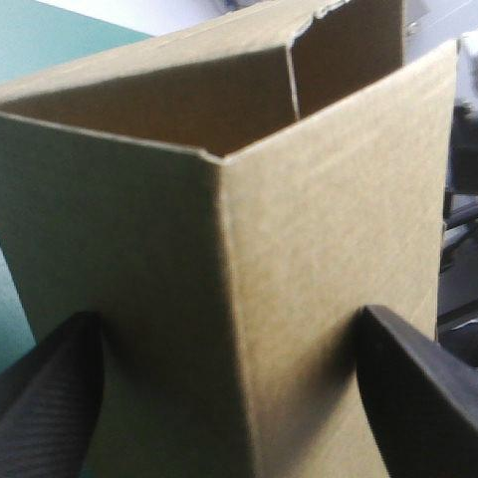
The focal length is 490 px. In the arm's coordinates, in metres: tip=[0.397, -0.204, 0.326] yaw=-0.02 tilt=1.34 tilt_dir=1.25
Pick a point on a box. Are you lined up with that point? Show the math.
Box: pixel (310, 250)
Spot straight below the gripper: (231, 343)
Error right in the image ~ -0.019 m (measured in the arm's xy plane; from this camera angle, the point appears right of the landing spot)
Error up in the image ~ -0.003 m
Image right, in the arm's axes = (cos(yaw), sin(yaw)) = (cos(-0.02), sin(-0.02)) = (1.000, -0.020)
Image up, in the arm's axes = (-sin(yaw), cos(yaw)) = (0.020, 1.000)
Move = error right * image right + error up * image up = -0.019 * (1.000, -0.020) + (-0.003) * (0.020, 1.000) = (-0.019, -0.003) m
Goal = tip + move = (0.397, -0.204) + (-0.019, -0.003) = (0.378, -0.207) m
Distance to move = sqrt((-0.019)**2 + (-0.003)**2) = 0.019 m
Lined up (within 0.02 m)? 0.019 < 0.02, so yes
